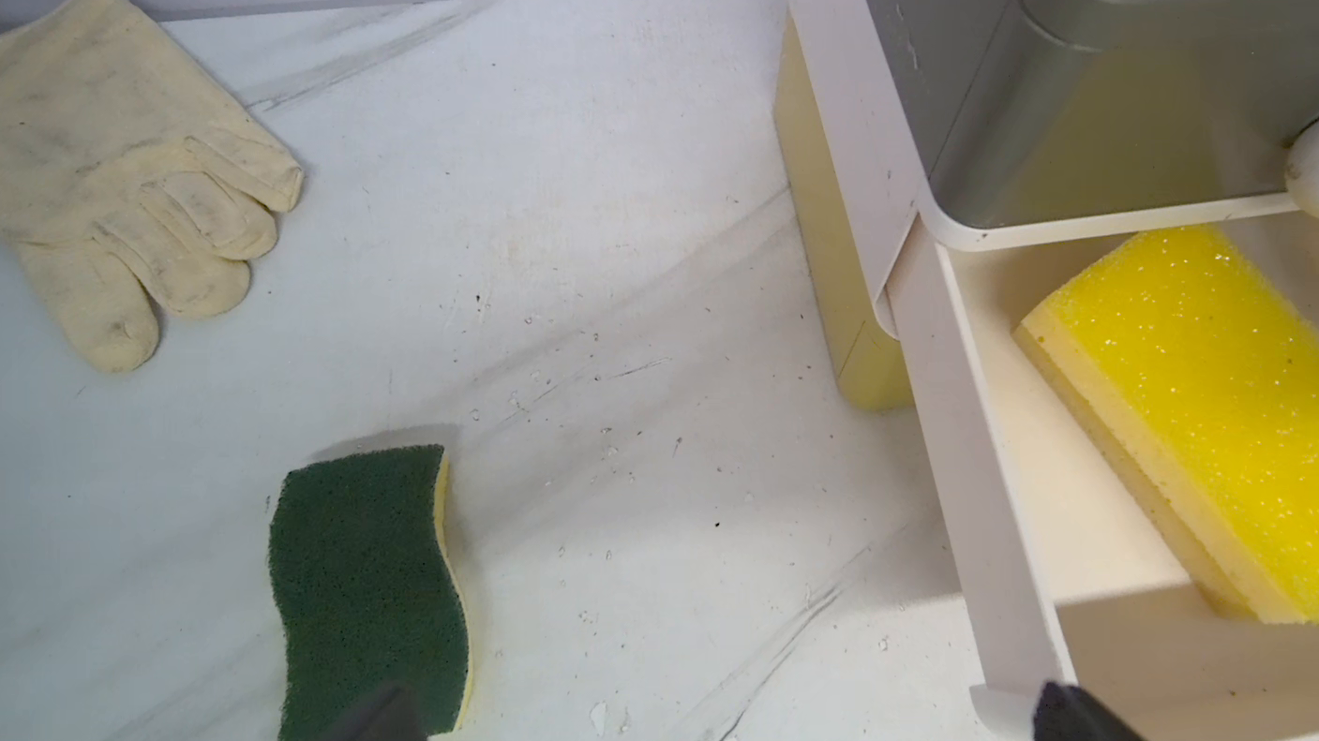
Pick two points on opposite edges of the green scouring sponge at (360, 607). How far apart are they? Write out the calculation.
Actual size ≈ 7.3 cm
Opposite edges: (278, 608), (462, 606)
Apparent size = sqrt((462 - 278)^2 + (608 - 606)^2) = 184 px
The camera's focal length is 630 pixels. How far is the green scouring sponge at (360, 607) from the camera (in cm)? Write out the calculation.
Depth = focal length * actual size / apparent size = 630 * 7.3 / 184 = 25.0 cm
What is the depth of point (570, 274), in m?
0.345
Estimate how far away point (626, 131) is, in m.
0.386
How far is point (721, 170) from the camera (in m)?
0.378
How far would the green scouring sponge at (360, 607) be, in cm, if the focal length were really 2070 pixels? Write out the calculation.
Depth = focal length * actual size / apparent size = 2070 * 7.3 / 184 = 82.1 cm
